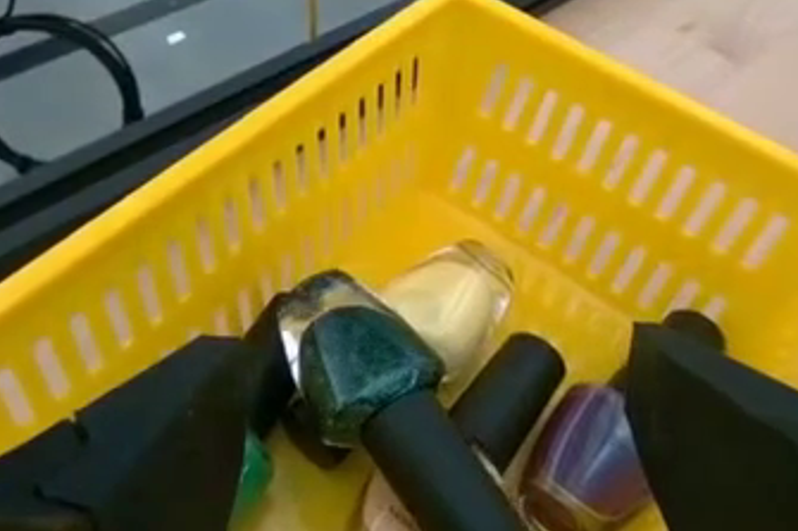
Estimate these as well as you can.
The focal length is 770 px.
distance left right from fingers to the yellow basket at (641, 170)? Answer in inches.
right by 2.1 inches
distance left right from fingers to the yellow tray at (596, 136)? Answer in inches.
right by 1.7 inches
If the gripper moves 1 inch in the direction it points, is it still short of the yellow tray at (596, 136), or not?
yes
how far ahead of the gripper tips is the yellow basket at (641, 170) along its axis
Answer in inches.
2.8 inches
